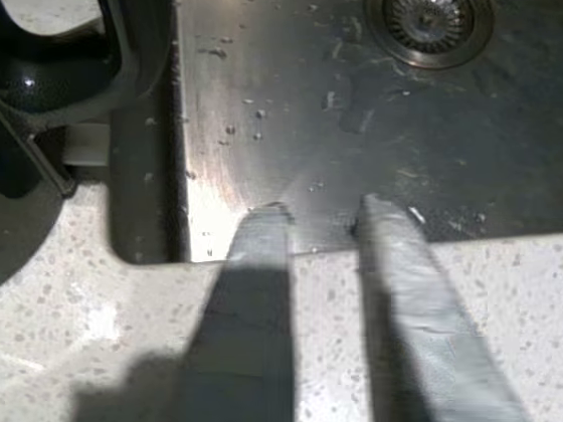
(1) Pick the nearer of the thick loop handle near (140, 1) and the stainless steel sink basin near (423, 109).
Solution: thick loop handle
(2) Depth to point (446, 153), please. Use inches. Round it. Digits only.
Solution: 22
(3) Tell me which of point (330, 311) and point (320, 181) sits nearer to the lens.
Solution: point (330, 311)
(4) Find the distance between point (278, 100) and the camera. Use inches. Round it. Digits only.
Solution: 23
